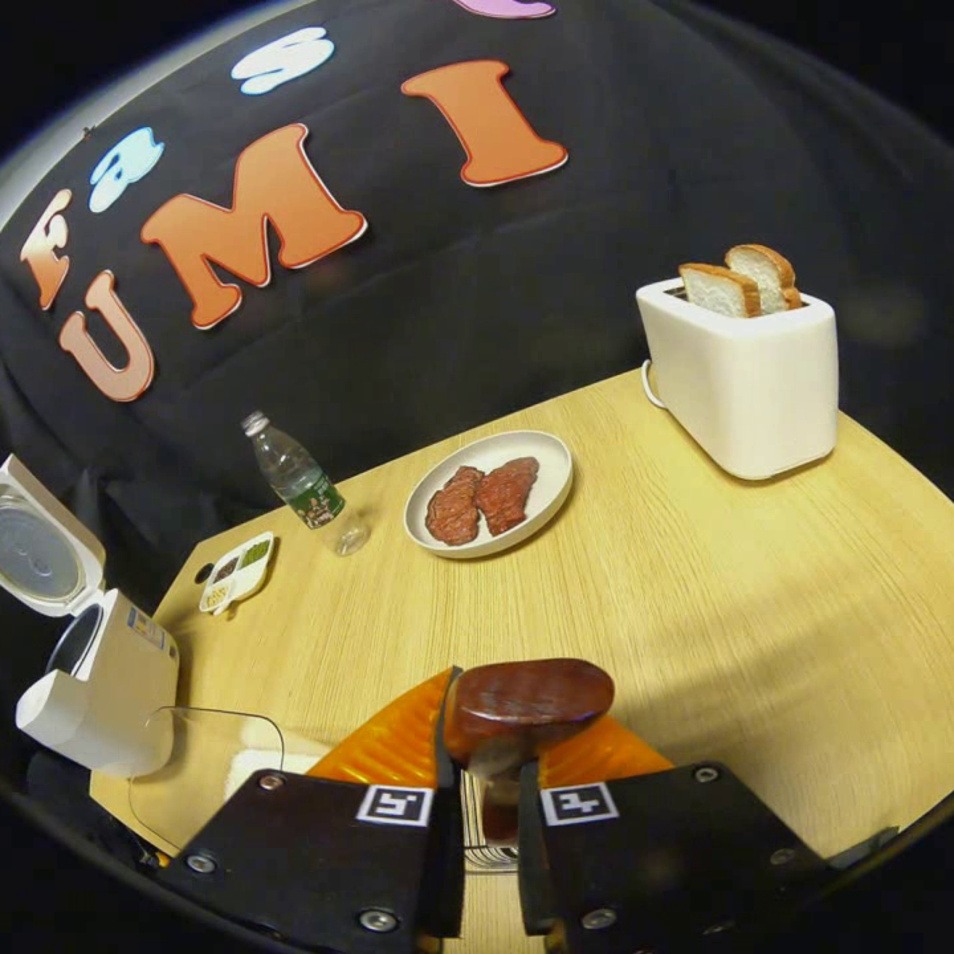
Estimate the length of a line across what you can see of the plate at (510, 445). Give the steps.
Actual span ~ 20.4 cm
Opposite edges: (409, 536), (571, 455)
Span in pixels = sqrt((571 - 409)**2 + (536 - 455)**2) = 181 px
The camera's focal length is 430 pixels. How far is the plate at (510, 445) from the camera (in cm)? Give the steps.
Depth = focal length * actual span / span in pixels = 430 * 20.4 / 181 = 48.5 cm
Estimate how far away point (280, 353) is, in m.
0.634
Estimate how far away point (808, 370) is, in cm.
22.7
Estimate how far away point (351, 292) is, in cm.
56.4
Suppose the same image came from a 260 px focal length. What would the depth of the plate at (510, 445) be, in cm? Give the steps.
Depth = focal length * actual span / span in pixels = 260 * 20.4 / 181 = 29.3 cm
